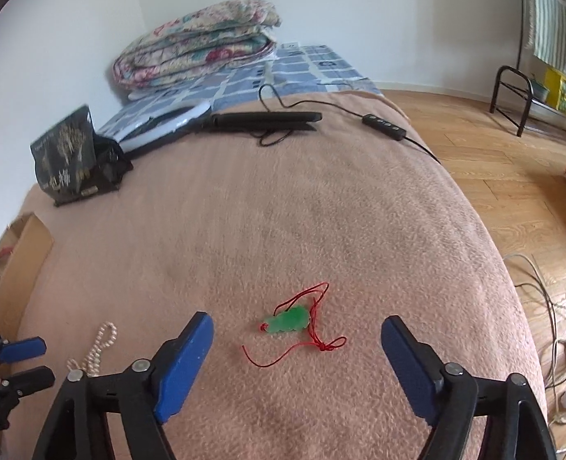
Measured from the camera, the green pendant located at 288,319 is 16.5 cm away.
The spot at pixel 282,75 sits 65.8 cm from the camera.
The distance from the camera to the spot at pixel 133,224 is 26.9 cm.
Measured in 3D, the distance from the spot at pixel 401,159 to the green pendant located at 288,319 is 23.0 cm.
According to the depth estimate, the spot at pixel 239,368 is 14.7 cm from the camera.
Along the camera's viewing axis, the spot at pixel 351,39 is 114.2 cm out.
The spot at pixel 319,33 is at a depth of 113.0 cm.
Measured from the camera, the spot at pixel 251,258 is 20.7 cm away.
